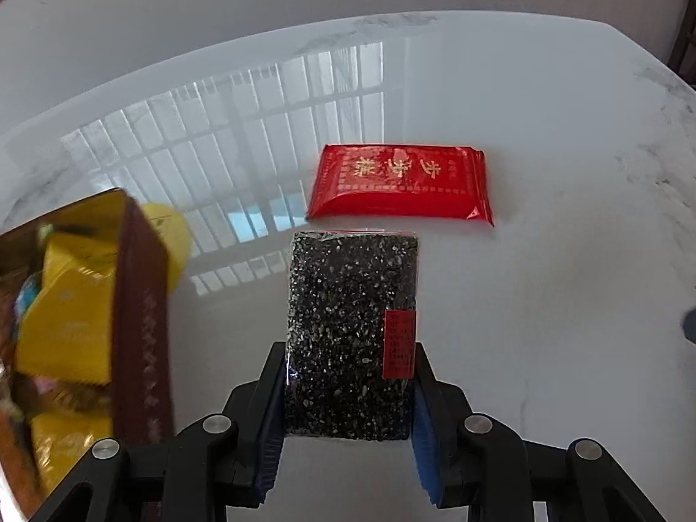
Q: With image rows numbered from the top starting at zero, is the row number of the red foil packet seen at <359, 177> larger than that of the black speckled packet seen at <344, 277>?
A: no
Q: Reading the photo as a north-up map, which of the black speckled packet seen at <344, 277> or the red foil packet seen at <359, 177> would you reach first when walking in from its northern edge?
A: the red foil packet
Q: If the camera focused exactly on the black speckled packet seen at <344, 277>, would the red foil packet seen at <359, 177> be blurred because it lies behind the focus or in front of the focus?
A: behind the focus
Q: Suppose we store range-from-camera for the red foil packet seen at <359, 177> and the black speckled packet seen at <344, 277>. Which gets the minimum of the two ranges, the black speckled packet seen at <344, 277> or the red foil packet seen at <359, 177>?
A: the black speckled packet
